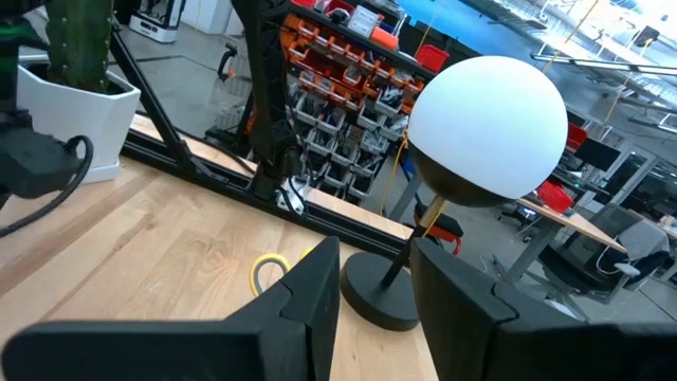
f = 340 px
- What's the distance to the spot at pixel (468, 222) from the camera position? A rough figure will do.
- 386 centimetres
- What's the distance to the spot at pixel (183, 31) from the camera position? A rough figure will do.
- 490 centimetres
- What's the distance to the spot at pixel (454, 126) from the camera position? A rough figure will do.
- 41 centimetres
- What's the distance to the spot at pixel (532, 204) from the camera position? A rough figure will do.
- 236 centimetres
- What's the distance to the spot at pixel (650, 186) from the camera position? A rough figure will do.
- 470 centimetres
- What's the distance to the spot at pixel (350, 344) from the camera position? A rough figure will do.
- 45 centimetres
